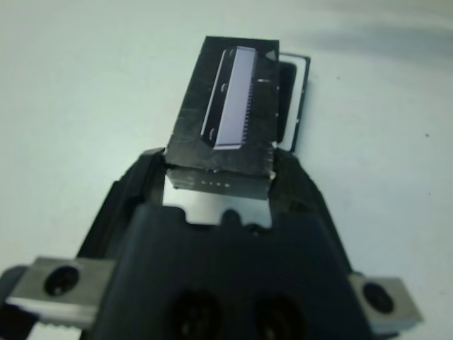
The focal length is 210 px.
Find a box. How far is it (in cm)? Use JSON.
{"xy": [222, 143], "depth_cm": 10.3}
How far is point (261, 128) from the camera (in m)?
0.106
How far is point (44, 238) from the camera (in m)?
0.161
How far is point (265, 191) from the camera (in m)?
0.103
